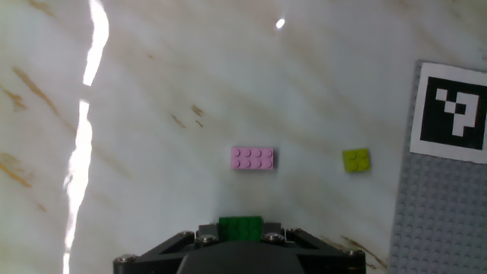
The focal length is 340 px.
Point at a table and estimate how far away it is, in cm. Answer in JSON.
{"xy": [175, 84], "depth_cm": 26.6}
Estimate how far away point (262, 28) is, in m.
0.27
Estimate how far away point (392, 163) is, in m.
0.27
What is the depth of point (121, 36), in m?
0.27
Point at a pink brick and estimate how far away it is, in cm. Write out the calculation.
Pixel: (253, 158)
Opposite edges: (231, 158), (274, 159)
Size in pixels = √((274 - 231)² + (159 - 158)²) = 43 px
Physical size ≈ 3.2 cm
Depth = focal length · physical size / size in pixels = 340 · 3.2 / 43 = 25.3 cm
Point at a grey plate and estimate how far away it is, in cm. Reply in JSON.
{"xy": [440, 221], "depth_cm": 26.6}
